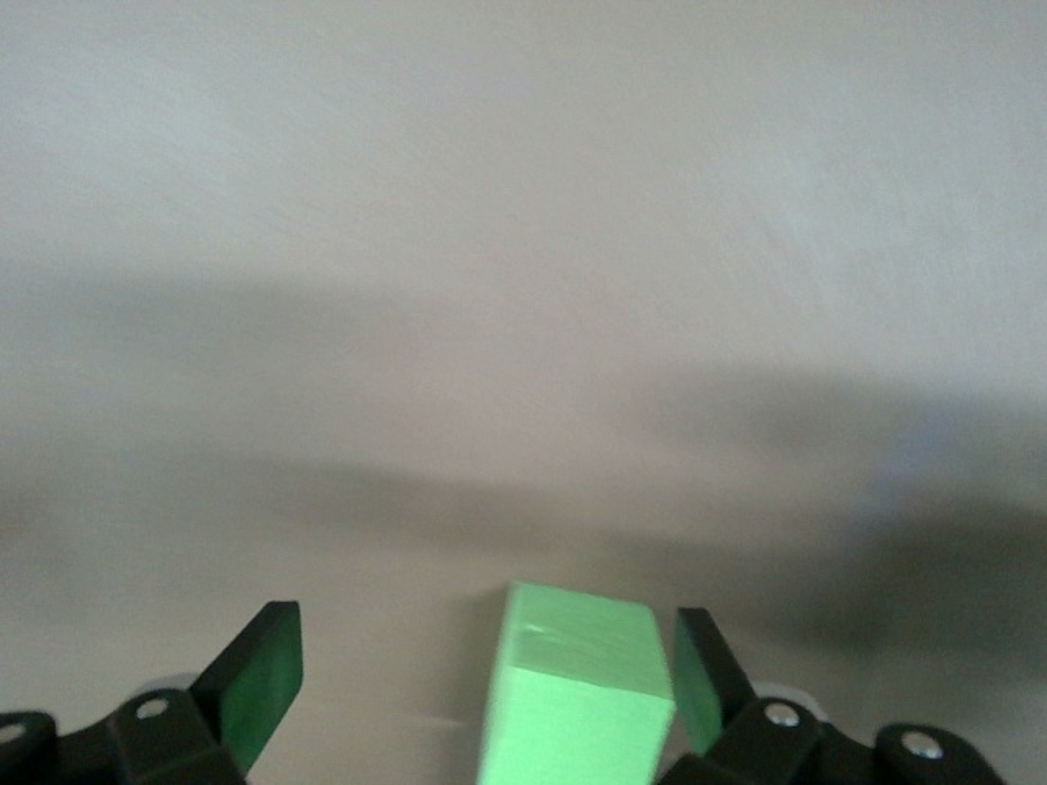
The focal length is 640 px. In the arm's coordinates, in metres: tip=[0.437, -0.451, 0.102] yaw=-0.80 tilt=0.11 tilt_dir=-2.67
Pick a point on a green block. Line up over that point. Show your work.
Green block: at (576, 687)
Going straight down, the gripper lands at: (512, 496)
Gap right in the picture: about 0.024 m
Gap up in the picture: about -0.051 m
Picture right, in the arm's axes = (cos(yaw), sin(yaw)) = (cos(-0.80), sin(-0.80)) = (0.697, -0.717)
Picture up, in the arm's axes = (-sin(yaw), cos(yaw)) = (0.717, 0.697)
Move = gap right * picture right + gap up * picture up = 0.024 * (0.697, -0.717) + (-0.051) * (0.717, 0.697) = (-0.020, -0.053) m
New position = tip + move = (0.437, -0.451) + (-0.020, -0.053) = (0.417, -0.504) m
Length of the move = sqrt((-0.020)^2 + (-0.053)^2) = 0.057 m
Already lined up (within 0.02 m)? 0.057 >= 0.02, so no
